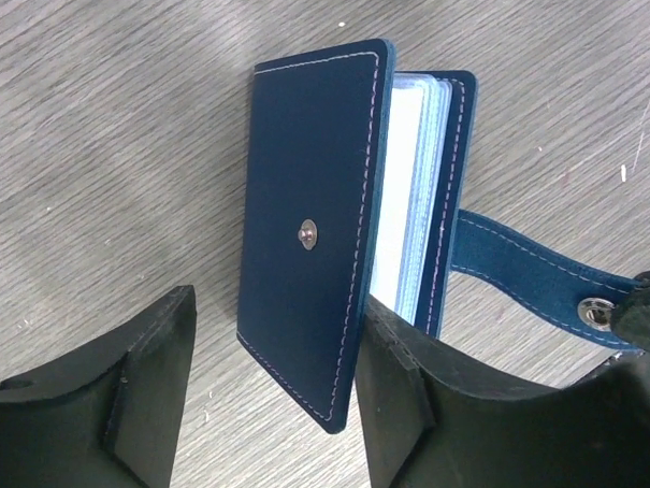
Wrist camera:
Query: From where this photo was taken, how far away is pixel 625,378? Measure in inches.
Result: That's 1.6 inches.
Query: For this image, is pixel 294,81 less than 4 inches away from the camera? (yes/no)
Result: no
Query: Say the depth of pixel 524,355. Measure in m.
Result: Maybe 0.255 meters.
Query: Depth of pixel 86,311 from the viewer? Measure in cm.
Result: I'd say 17.1 centimeters.
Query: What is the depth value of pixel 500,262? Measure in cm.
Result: I'd estimate 13.8 centimeters.
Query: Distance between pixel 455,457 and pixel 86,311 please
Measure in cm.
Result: Approximately 15.3 centimeters.
